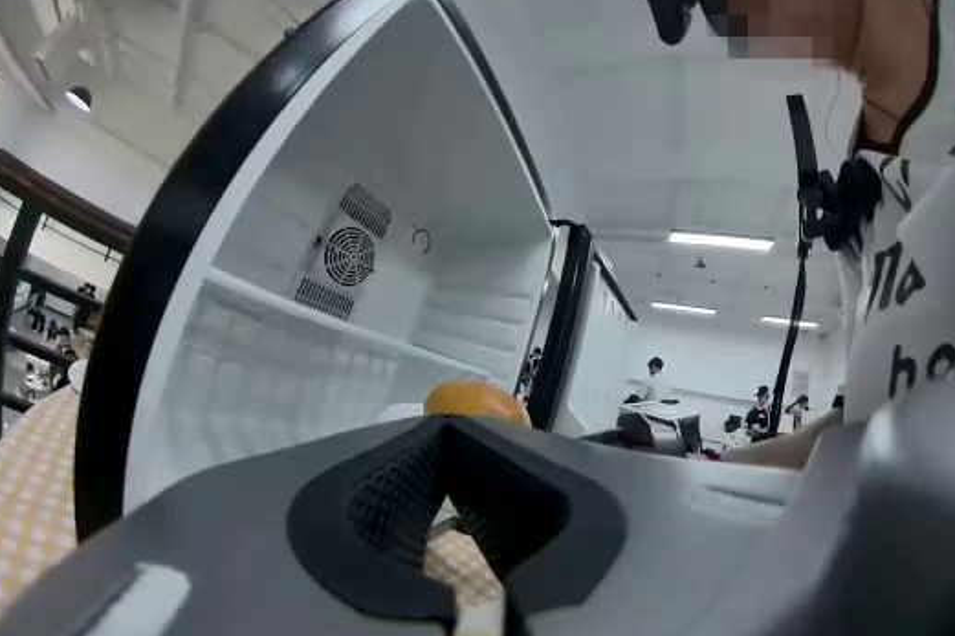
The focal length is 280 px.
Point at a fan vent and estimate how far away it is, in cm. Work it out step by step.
Location: (349, 257)
Edges: (349, 228), (349, 286)
Apparent span = 286 - 228 = 58 px
True span ≈ 7.8 cm
Depth = focal length · true span / apparent span = 280 · 7.8 / 58 = 37.7 cm
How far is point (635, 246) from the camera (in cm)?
415.8
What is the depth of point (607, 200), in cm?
355.0
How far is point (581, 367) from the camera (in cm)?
39.7
